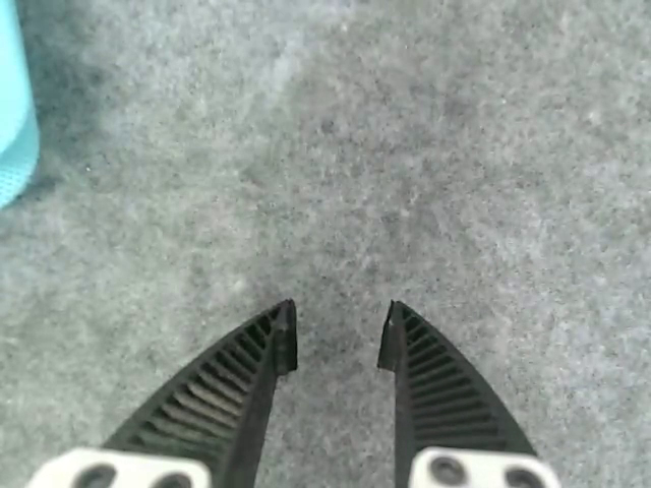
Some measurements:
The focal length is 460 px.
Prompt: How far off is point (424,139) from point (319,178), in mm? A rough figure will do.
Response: 35

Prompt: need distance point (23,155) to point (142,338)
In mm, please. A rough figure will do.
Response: 57

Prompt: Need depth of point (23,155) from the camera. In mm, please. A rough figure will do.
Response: 119

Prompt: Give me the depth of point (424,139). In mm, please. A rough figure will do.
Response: 143

